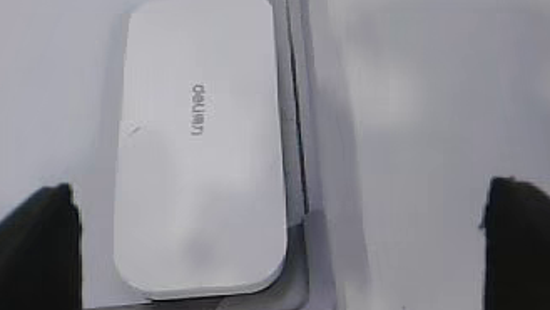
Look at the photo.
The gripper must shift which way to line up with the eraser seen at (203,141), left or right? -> It's left for the eraser seen at (203,141).
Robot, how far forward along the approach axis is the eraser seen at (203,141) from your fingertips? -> 165 mm more.
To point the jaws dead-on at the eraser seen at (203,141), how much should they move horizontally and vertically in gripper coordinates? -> It's 25 mm left and 79 mm down.
